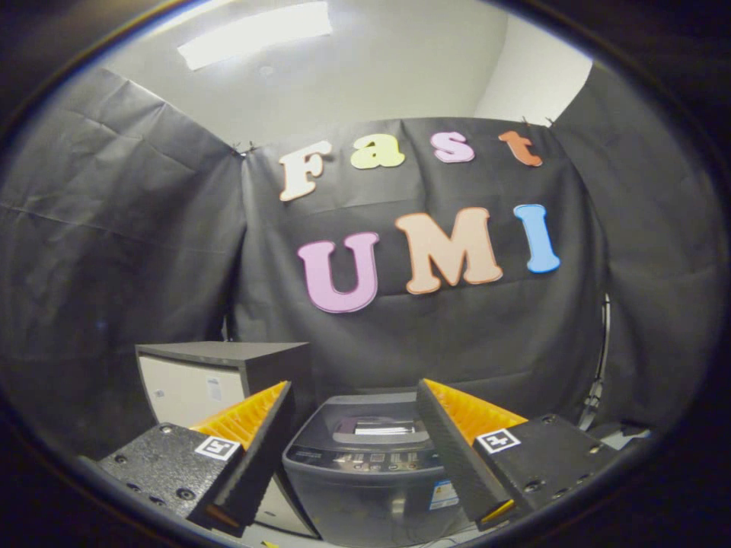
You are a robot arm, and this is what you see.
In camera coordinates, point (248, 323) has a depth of 927 mm.
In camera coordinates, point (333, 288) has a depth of 897 mm.
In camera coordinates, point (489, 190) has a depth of 877 mm.
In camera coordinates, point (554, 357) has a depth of 694 mm.
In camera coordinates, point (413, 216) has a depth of 893 mm.
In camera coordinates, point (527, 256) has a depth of 797 mm.
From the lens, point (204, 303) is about 766 mm away.
